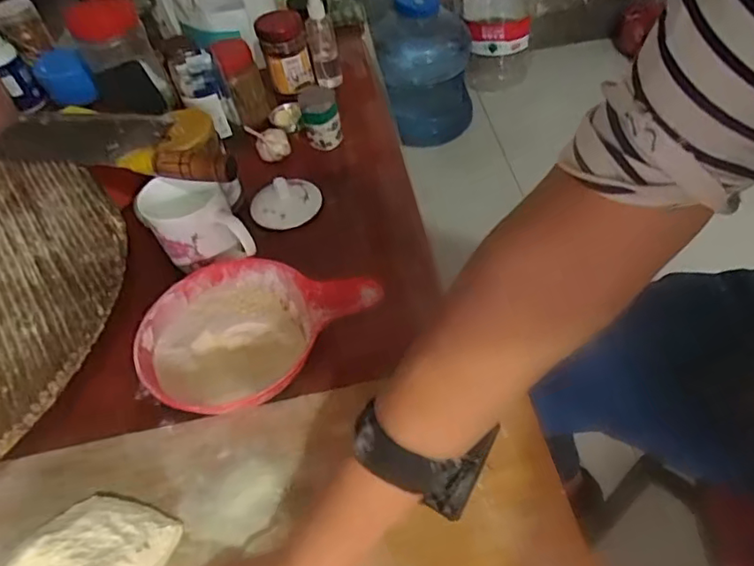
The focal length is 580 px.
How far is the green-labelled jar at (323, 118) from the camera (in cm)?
76.4
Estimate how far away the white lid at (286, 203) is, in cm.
70.3
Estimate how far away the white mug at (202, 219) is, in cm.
60.9
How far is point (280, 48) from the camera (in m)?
0.791
